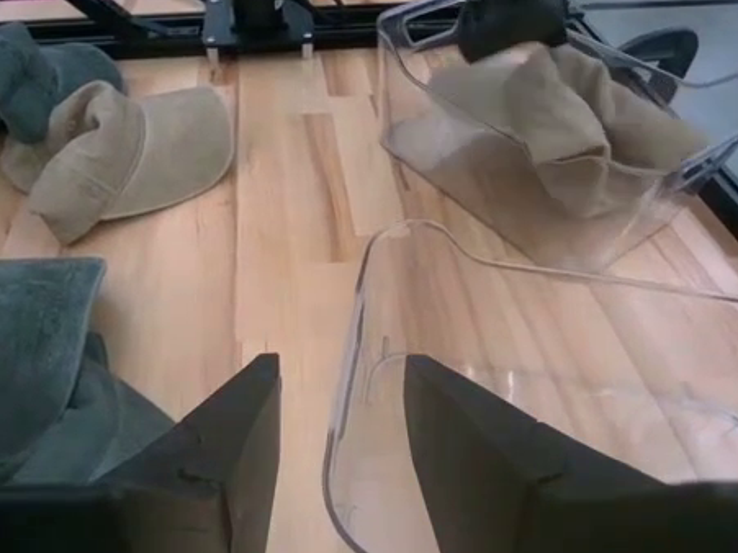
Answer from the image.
With pixel x increasing to the right, is the tan hat at pixel [547, 110]'s x-coordinate minus the image centre's x negative or positive? Answer: positive
If this photo were flipped top-to-bottom, on which side of centre would the bin at pixel [627, 169] be: left or right? Answer: right
